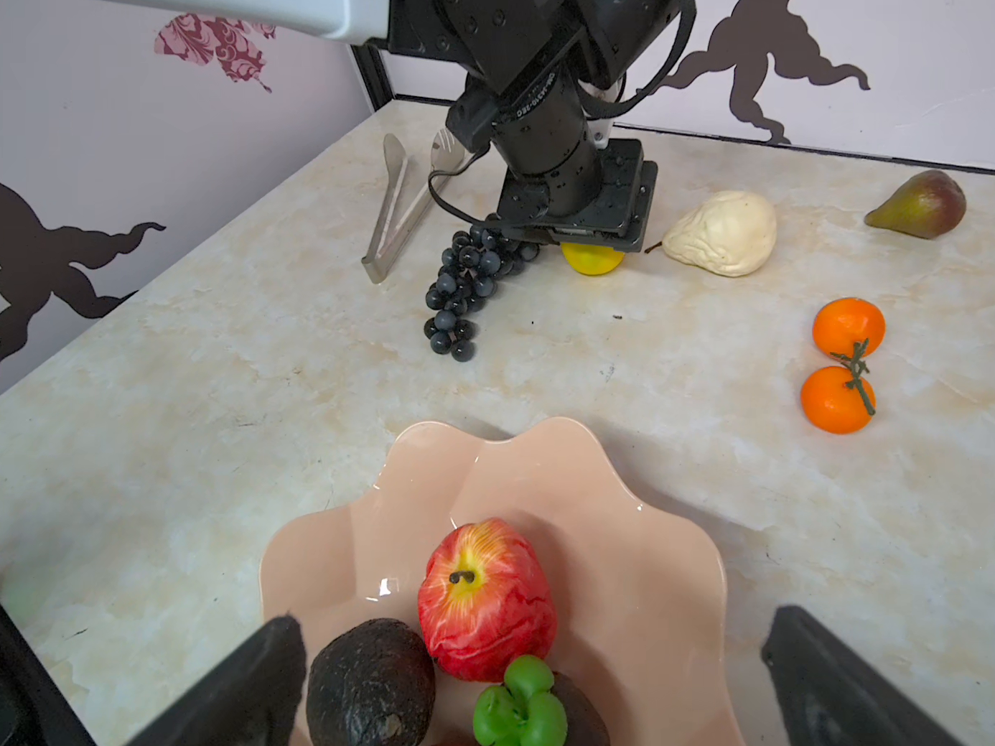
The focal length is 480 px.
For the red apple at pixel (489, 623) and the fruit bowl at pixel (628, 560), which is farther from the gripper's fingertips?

fruit bowl

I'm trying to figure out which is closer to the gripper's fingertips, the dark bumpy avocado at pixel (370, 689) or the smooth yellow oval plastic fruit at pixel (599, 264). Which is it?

dark bumpy avocado

